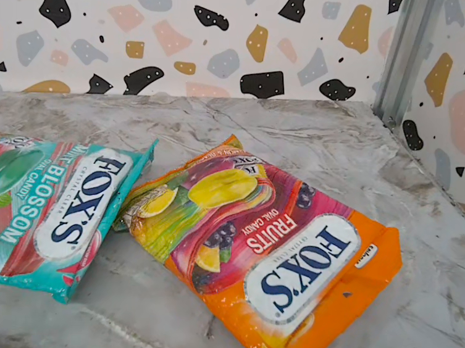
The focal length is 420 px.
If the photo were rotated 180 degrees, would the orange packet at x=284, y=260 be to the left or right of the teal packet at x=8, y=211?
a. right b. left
b
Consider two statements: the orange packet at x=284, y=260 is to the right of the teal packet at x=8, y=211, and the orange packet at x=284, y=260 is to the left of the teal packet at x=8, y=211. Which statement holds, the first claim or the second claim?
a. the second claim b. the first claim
b
